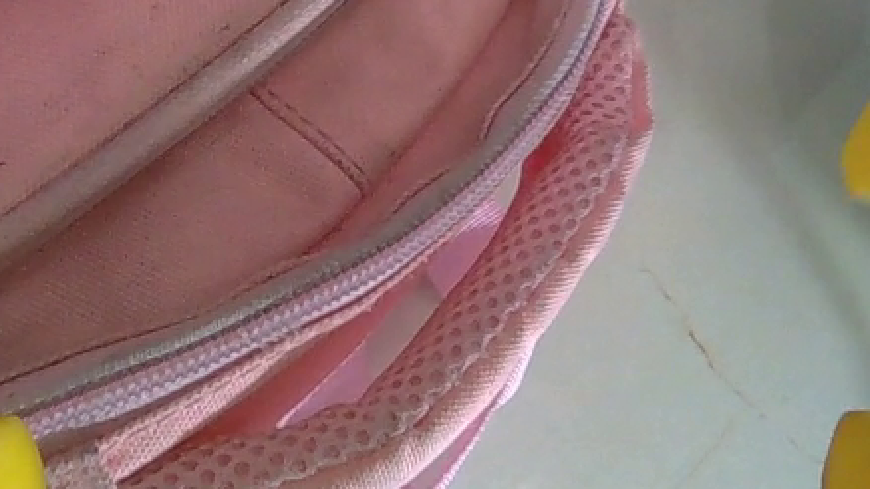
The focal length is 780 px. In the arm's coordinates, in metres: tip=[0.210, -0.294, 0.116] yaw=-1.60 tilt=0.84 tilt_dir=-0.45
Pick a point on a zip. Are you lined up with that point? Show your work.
Zip: at (279, 307)
Going straight down, the gripper lands at: (351, 438)
Error right in the image ≈ -0.014 m
Error up in the image ≈ 0.020 m
Image right, in the arm's axes = (cos(yaw), sin(yaw)) = (cos(-1.60), sin(-1.60)) = (-0.029, -1.000)
Image up, in the arm's axes = (-sin(yaw), cos(yaw)) = (1.000, -0.029)
Move = error right × image right + error up × image up = -0.014 × (-0.029, -1.000) + 0.020 × (1.000, -0.029) = (0.020, 0.013) m
Goal = tip + move = (0.210, -0.294) + (0.020, 0.013) = (0.230, -0.281) m
Distance to move = √(0.020² + 0.013²) = 0.024 m
Lined up (within 0.02 m)? 0.024 ≥ 0.02, so no
